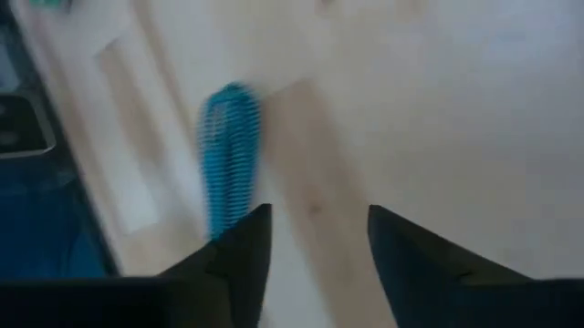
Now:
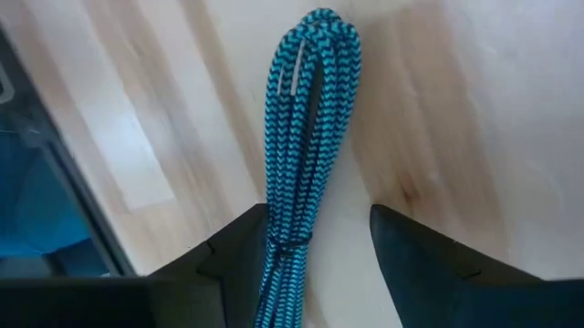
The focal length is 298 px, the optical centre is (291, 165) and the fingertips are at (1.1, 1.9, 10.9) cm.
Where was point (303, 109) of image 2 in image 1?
[222, 145]
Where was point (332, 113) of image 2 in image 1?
[242, 147]
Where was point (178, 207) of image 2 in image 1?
[162, 229]
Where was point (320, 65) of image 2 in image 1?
[231, 115]
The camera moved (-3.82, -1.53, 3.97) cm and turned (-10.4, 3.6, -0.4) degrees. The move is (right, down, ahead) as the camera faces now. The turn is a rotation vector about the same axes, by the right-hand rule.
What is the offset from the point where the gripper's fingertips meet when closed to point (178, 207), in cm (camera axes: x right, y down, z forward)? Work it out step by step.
In image 1: (162, 229)
Lens distortion: small
With the camera's turn undone = (162, 229) rotated by (10.4, -3.6, 0.4) degrees = (142, 174)
Disparity in x = 142 - 178 = -36 px
Pixels from centre = 142 - 291 = -149 px
Depth = (focal length * move right - pixels from centre * move ahead) / disparity = (298 * (-3.82) - (-149) * 3.97) / (-36) = (-1138.36 - (-591.53)) / (-36) = -546.83 / (-36) = 15.2 cm
Right of the camera = (x - centre x) * depth / focal length = (178 - 291) * 15.2 / 298 = -5.8 cm
Down from the camera = (y - centre y) * depth / focal length = (207 - 165) * 15.2 / 298 = 2.1 cm
Offset = (right, down, depth) - fingertips = (-5.8, 2.1, 15.2) - (1.1, 1.9, 10.9) = (-6.9, 0.2, 4.3) cm
Between the fingers? no
